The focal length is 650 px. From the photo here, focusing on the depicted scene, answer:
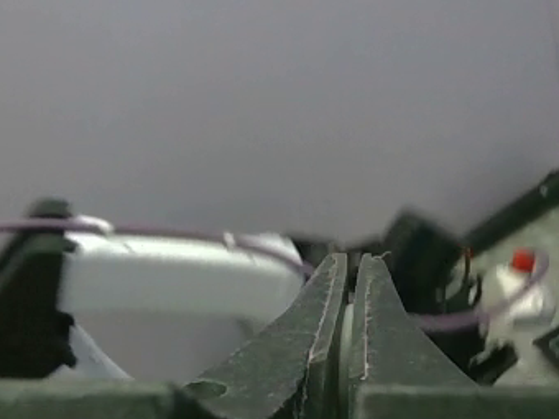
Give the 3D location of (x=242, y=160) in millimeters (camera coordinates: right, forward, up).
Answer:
(-46, 851, 64)

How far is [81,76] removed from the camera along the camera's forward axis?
75.2 centimetres

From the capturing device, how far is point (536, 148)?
104.3 centimetres

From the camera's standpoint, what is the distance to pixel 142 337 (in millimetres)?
891

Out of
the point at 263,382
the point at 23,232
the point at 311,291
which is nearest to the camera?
the point at 263,382

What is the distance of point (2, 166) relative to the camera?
2.480 feet

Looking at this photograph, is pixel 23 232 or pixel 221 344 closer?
pixel 23 232

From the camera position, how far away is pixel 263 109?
2.752 ft

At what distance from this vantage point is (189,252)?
0.507 metres

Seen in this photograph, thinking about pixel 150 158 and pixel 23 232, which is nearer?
pixel 23 232

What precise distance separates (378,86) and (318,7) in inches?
5.58

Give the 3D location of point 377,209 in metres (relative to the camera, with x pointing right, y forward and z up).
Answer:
(0.146, 0.956, 0.000)

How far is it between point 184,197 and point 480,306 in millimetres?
401

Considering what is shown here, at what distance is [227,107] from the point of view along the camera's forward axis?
2.698 ft

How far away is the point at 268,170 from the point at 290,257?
340 mm

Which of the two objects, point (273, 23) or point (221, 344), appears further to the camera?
point (221, 344)

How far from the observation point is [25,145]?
0.756 m

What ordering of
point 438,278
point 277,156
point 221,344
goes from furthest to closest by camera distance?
1. point 221,344
2. point 277,156
3. point 438,278

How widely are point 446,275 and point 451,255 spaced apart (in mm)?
21

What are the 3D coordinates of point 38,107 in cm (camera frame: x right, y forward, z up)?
(-26.0, 74.8, 11.2)

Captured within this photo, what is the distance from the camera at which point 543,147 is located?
1.047 m

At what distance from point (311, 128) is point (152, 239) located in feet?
1.338

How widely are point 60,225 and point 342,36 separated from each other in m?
0.487
